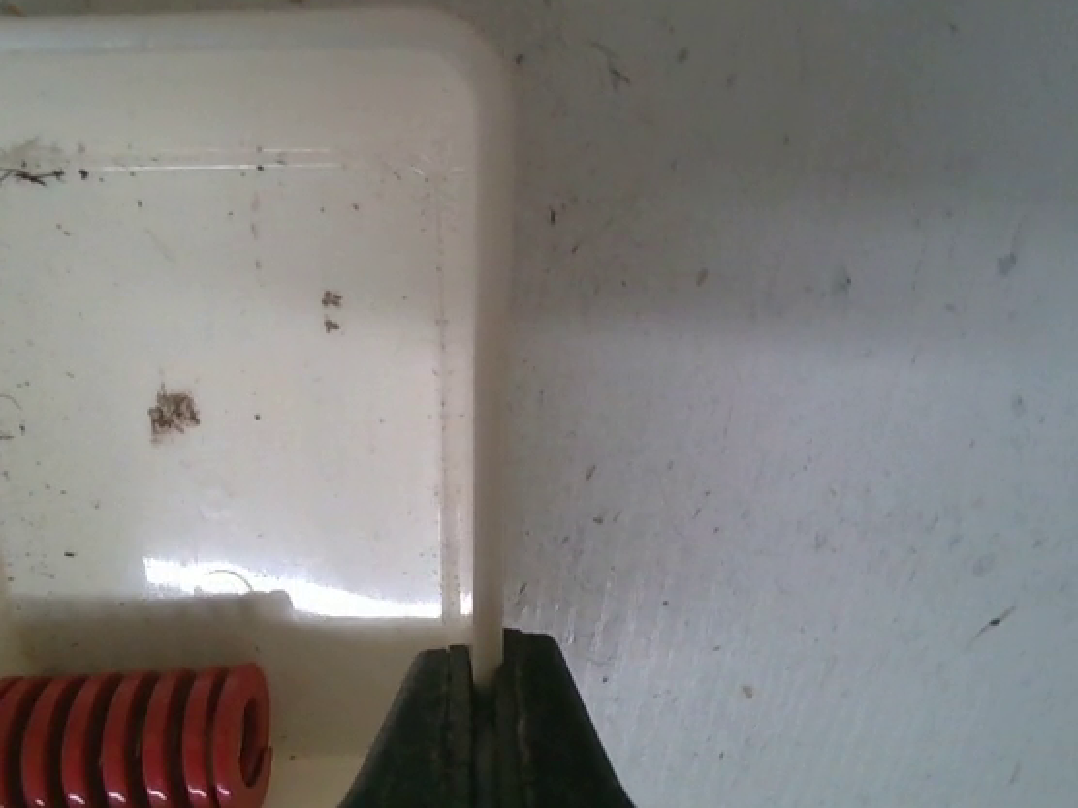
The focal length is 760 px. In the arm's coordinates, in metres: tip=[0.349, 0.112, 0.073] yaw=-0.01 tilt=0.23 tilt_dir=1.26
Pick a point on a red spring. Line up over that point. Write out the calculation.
Red spring: at (113, 750)
Where the gripper would land: (474, 676)
Error right in the picture ≈ -0.066 m
Error up in the picture ≈ -0.037 m
Picture right, in the arm's axes = (cos(yaw), sin(yaw)) = (cos(-0.01), sin(-0.01)) = (1.000, -0.010)
Picture up, in the arm's axes = (-sin(yaw), cos(yaw)) = (0.010, 1.000)
Move = error right * picture right + error up * picture up = -0.066 * (1.000, -0.010) + (-0.037) * (0.010, 1.000) = (-0.066, -0.036) m
Goal = tip + move = (0.349, 0.112) + (-0.066, -0.036) = (0.283, 0.076) m
Distance to move = sqrt((-0.066)^2 + (-0.036)^2) = 0.075 m
Lined up before the move (within 0.02 m)? 0.075 >= 0.02, so no
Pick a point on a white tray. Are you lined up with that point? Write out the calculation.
White tray: at (268, 237)
Where the gripper would land: (474, 676)
Error right in the picture ≈ -0.034 m
Error up in the picture ≈ 0.054 m
Picture right, in the arm's axes = (cos(yaw), sin(yaw)) = (cos(-0.01), sin(-0.01)) = (1.000, -0.010)
Picture up, in the arm's axes = (-sin(yaw), cos(yaw)) = (0.010, 1.000)
Move = error right * picture right + error up * picture up = -0.034 * (1.000, -0.010) + 0.054 * (0.010, 1.000) = (-0.033, 0.054) m
Goal = tip + move = (0.349, 0.112) + (-0.033, 0.054) = (0.316, 0.166) m
Distance to move = sqrt((-0.033)^2 + 0.054^2) = 0.063 m
Lined up (within 0.02 m)? 0.063 >= 0.02, so no
